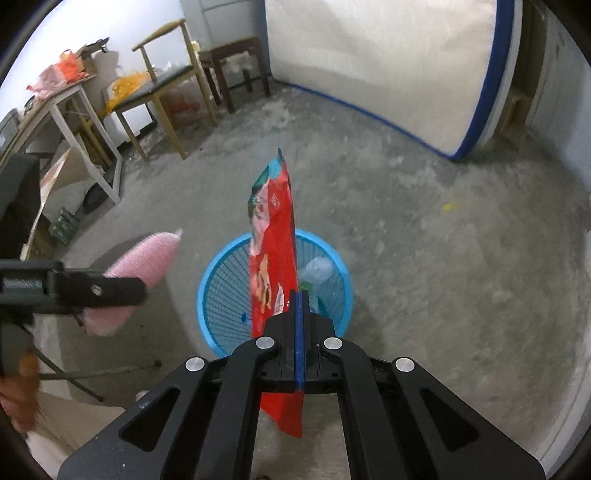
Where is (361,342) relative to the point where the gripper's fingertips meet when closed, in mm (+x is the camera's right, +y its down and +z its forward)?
(142, 196, 362)

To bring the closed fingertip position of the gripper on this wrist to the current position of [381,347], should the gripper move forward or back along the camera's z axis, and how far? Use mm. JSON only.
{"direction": "forward", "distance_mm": 352}

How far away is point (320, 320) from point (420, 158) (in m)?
0.953

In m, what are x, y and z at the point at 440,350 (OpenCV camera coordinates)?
(0.354, 0.270, 0.454)

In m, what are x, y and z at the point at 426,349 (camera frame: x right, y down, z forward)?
(0.313, 0.263, 0.462)

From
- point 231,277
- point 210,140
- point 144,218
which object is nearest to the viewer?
point 231,277

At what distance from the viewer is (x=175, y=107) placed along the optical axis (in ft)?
3.474

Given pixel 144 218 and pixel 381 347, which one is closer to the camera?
pixel 381 347

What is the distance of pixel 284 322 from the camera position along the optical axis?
9.7cm

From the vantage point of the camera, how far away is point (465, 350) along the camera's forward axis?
43.9 centimetres

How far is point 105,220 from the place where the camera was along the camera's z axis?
31.17 inches

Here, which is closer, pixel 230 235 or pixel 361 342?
pixel 361 342

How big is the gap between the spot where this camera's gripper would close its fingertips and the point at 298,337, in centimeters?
4.3

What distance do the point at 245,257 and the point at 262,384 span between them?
0.383 meters

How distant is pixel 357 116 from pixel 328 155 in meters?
0.387

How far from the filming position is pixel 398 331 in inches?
19.51

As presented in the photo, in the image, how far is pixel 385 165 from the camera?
79.8cm

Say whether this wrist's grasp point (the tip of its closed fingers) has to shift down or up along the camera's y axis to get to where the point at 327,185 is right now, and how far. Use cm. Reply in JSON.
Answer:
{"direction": "up", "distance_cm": 23.1}

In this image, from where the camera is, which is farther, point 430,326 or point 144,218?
point 144,218

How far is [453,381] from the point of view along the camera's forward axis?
0.403m

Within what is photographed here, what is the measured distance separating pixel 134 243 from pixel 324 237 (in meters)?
0.694

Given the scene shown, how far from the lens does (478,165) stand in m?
0.803

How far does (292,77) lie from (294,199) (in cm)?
95.0

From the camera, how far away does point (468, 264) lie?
1.848 feet

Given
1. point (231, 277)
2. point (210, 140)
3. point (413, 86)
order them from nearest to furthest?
point (231, 277)
point (413, 86)
point (210, 140)

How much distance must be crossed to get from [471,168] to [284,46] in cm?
118.1

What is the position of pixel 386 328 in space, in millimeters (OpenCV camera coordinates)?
(208, 207, 502)
